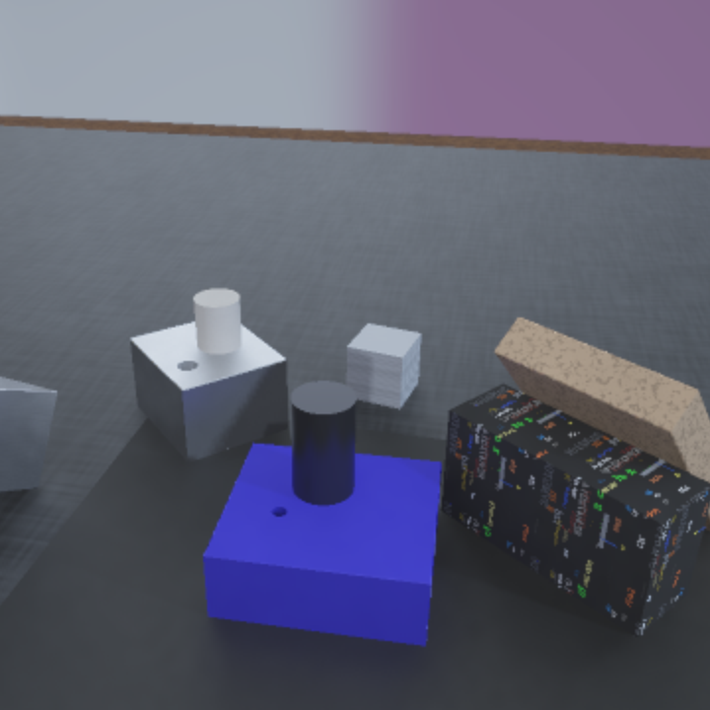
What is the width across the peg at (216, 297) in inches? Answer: Approximately 1.0 in
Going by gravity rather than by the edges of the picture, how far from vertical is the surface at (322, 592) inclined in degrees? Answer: Approximately 0°
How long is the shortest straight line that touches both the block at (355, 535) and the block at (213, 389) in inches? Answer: Approximately 1.7 in
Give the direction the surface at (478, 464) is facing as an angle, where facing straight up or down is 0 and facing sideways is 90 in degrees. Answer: Approximately 90°
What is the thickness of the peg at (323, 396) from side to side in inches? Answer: Approximately 1.1 in
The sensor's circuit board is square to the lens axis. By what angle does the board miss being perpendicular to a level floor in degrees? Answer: Approximately 28°
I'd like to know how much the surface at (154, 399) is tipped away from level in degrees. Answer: Approximately 90°
